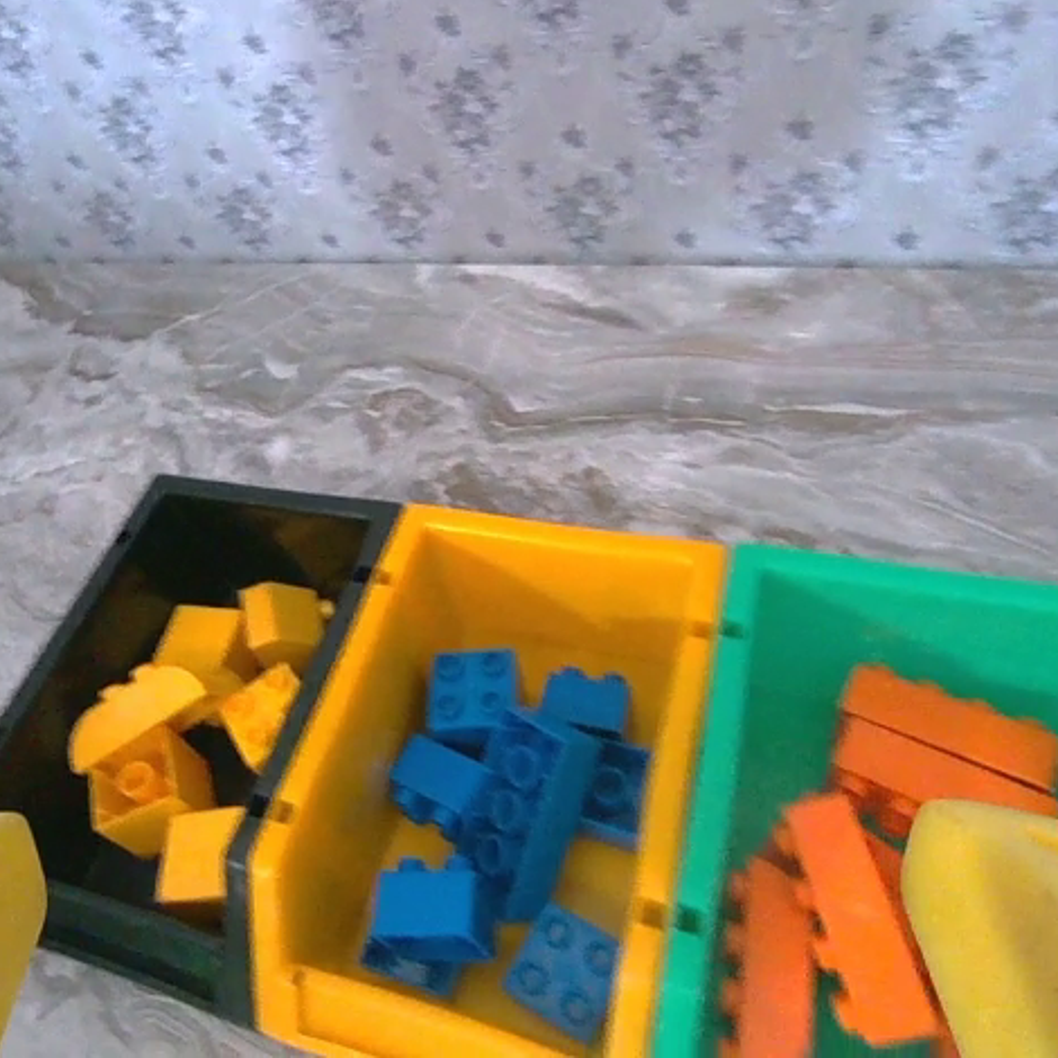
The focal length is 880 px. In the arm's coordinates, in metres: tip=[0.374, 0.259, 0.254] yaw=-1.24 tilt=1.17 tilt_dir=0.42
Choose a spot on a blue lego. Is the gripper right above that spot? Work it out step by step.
Blue lego: pixel (473, 687)
Going straight down, the gripper lands: below the picture
Error right in the picture: about -0.041 m
Error up in the picture: about 0.131 m
Picture right, in the arm's axes = (cos(yaw), sin(yaw)) = (cos(-1.24), sin(-1.24)) = (0.325, -0.946)
Picture up, in the arm's axes = (-sin(yaw), cos(yaw)) = (0.946, 0.325)
Move = error right * picture right + error up * picture up = -0.041 * (0.325, -0.946) + 0.131 * (0.946, 0.325) = (0.111, 0.081) m
Goal = tip + move = (0.374, 0.259) + (0.111, 0.081) = (0.485, 0.340) m
Distance to move = sqrt(0.111^2 + 0.081^2) = 0.137 m
Lined up (within 0.02 m)? 0.137 >= 0.02, so no
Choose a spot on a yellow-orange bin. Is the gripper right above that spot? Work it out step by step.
Yellow-orange bin: pixel (599, 602)
Going straight down, the gripper lands: below the picture
Error right in the picture: about 0.009 m
Error up in the picture: about 0.156 m
Picture right, in the arm's axes = (cos(yaw), sin(yaw)) = (cos(-1.24), sin(-1.24)) = (0.325, -0.946)
Picture up, in the arm's axes = (-sin(yaw), cos(yaw)) = (0.946, 0.325)
Move = error right * picture right + error up * picture up = 0.009 * (0.325, -0.946) + 0.156 * (0.946, 0.325) = (0.151, 0.042) m
Goal = tip + move = (0.374, 0.259) + (0.151, 0.042) = (0.525, 0.301) m
Distance to move = sqrt(0.151^2 + 0.042^2) = 0.157 m
Lined up (within 0.02 m)? 0.157 >= 0.02, so no
